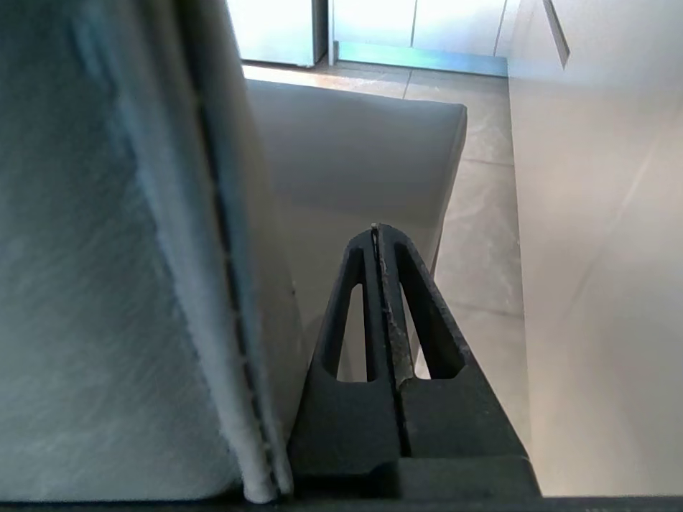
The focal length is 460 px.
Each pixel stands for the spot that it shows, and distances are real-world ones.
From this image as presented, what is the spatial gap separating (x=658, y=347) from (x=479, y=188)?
0.95 meters

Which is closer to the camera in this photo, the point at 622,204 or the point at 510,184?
the point at 622,204

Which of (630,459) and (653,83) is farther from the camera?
(653,83)

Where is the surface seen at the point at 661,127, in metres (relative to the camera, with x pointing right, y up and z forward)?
(0.393, 0.158, 0.569)

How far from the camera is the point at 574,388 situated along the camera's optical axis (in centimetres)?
67.4

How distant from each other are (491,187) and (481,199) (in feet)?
0.23

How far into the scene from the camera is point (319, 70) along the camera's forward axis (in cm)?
194.4

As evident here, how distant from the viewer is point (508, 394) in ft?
2.84

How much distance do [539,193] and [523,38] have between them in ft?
2.65

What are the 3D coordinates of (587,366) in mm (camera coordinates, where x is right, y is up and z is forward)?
(340, -153, 640)

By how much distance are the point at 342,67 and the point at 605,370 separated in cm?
171.3

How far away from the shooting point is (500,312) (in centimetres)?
101.7

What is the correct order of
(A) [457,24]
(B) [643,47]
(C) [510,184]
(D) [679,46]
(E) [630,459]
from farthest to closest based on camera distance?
(A) [457,24]
(C) [510,184]
(B) [643,47]
(D) [679,46]
(E) [630,459]

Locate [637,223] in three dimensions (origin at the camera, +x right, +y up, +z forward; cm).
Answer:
(37.1, 4.1, 58.1)

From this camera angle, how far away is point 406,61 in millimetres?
1920

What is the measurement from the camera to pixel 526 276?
43.21 inches

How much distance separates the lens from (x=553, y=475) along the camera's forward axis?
0.67 meters

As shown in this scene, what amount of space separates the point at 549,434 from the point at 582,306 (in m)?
0.21

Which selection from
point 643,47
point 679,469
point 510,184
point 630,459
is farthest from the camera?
point 510,184

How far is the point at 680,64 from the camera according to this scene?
55.4cm

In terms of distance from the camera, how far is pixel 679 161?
50.3 centimetres

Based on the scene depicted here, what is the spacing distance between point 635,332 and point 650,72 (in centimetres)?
37.5
